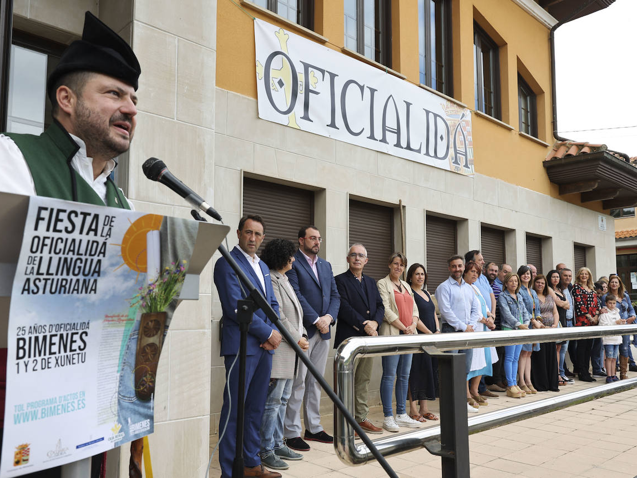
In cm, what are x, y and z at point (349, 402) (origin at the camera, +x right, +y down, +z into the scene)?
(7, 35, 121)

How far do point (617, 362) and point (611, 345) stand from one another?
169 centimetres

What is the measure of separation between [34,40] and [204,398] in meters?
2.91

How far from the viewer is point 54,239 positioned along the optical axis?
1.14 metres

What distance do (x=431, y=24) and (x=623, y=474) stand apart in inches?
296

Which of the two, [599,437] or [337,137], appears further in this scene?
[337,137]

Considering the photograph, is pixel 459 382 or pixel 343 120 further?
pixel 343 120

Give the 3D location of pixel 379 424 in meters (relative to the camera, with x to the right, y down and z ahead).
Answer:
(0.65, 1.98, 5.89)

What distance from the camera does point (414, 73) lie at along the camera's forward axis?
8.27 meters

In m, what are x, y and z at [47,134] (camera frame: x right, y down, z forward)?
(-0.75, -0.29, 1.58)

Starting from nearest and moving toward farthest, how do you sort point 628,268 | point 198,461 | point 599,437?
point 198,461 < point 599,437 < point 628,268

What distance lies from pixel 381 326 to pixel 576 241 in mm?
7980

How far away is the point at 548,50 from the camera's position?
12.3 meters

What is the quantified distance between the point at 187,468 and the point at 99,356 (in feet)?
9.29

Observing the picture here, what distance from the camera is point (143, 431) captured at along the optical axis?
1420 millimetres

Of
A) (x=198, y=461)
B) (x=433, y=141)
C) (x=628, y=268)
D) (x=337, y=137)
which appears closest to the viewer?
(x=198, y=461)

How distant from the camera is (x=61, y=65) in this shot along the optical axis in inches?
62.9

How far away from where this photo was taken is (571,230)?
39.3 feet

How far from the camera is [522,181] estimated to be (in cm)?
1054

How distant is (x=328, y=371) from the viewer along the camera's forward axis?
6181 mm

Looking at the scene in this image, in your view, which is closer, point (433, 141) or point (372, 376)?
point (372, 376)

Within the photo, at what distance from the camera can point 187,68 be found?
13.4 ft

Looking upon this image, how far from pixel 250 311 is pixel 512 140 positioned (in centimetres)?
948
